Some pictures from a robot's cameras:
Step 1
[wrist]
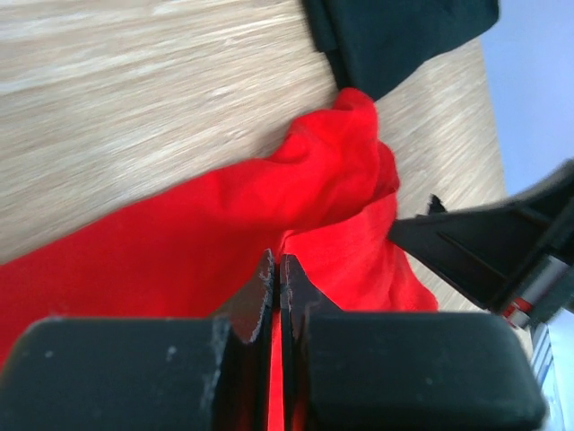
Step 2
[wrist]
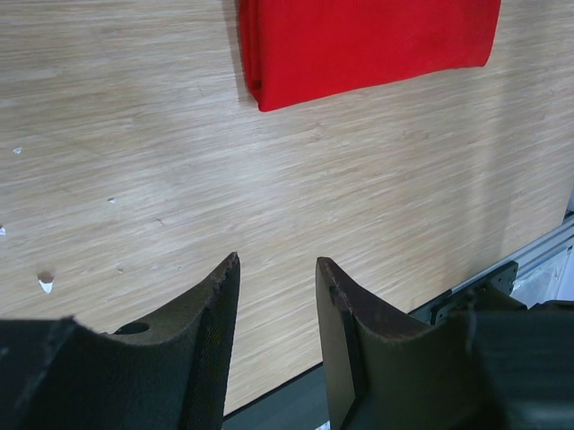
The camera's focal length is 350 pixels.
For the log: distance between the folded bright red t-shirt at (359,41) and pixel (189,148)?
15.5 cm

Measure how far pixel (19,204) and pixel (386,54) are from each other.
28.8 cm

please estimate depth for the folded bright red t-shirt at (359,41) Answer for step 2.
27.3 cm

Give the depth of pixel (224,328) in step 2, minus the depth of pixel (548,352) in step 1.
-46.9 cm

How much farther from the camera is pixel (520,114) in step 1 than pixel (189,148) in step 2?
17.3 cm

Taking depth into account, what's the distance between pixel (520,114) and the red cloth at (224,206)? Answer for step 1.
42.2 cm

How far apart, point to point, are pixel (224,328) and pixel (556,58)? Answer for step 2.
54.7 cm

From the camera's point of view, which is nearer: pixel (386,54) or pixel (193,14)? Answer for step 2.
Pixel (193,14)

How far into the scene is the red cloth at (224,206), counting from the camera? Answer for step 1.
17.5 cm

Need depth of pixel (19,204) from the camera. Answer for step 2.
21.5 cm

